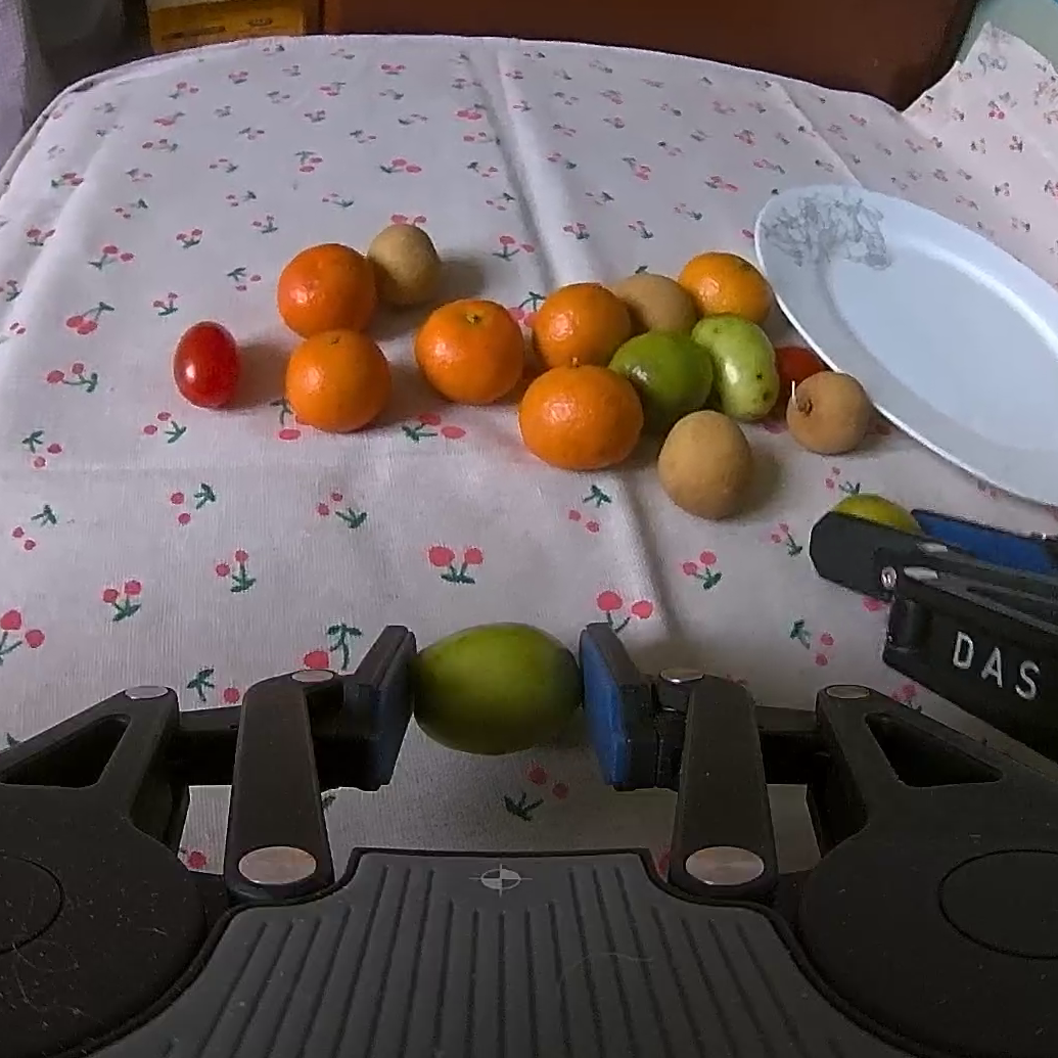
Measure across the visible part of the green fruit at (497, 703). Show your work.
Physical size ≈ 2.5 cm
Opposite edges: (491, 624), (502, 754)
Apparent size = √((502 - 491)² + (754 - 624)²) = 130 px
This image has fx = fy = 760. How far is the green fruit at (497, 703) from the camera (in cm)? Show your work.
Depth = focal length · physical size / apparent size = 760 · 2.5 / 130 = 14.6 cm
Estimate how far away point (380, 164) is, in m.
0.321
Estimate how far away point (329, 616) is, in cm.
18.1
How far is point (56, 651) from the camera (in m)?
0.160
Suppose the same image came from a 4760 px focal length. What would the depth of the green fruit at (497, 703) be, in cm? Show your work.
Depth = focal length · physical size / apparent size = 4760 · 2.5 / 130 = 91.5 cm
